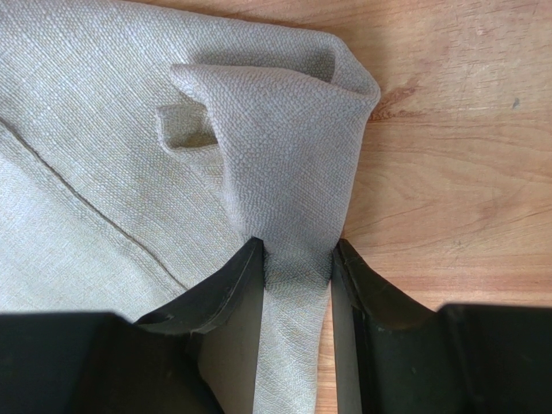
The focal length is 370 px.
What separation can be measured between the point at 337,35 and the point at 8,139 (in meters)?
0.133

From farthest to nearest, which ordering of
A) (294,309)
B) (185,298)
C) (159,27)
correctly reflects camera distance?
1. (294,309)
2. (159,27)
3. (185,298)

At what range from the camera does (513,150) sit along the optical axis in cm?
11.5

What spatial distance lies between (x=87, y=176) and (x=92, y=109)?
0.030 m

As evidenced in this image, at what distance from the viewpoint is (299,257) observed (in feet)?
0.464

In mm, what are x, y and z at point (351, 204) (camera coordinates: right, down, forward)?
(29, -1, 139)

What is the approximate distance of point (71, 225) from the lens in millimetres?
172

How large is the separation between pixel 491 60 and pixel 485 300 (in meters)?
0.096

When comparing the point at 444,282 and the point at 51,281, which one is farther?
the point at 51,281

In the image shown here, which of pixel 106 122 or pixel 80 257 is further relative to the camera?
pixel 80 257

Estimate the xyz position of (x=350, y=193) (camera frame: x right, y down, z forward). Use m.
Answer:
(0.026, -0.005, 0.129)

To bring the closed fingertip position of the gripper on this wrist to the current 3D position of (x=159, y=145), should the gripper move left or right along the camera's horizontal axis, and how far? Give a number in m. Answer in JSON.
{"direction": "left", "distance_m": 0.051}

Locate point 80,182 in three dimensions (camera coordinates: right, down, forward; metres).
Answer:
(-0.080, -0.010, 0.156)

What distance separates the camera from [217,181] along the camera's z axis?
14.3cm

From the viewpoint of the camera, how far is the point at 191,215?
0.512 feet

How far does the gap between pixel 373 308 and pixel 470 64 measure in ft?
0.258

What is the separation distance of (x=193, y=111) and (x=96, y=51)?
3.6cm

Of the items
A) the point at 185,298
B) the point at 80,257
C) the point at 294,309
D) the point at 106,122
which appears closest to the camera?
the point at 185,298

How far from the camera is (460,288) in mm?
149

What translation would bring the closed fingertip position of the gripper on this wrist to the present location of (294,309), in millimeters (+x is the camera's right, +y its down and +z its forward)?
(1, 28, 12)

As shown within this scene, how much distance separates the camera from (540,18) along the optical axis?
9.6 cm

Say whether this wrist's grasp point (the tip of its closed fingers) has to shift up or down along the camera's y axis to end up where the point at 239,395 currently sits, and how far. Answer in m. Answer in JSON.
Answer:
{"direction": "down", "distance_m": 0.026}

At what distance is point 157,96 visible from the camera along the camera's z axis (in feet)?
0.425

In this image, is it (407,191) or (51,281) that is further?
(51,281)

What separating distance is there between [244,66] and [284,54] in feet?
0.044

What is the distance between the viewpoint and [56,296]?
0.680 feet

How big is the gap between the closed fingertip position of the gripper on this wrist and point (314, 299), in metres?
0.025
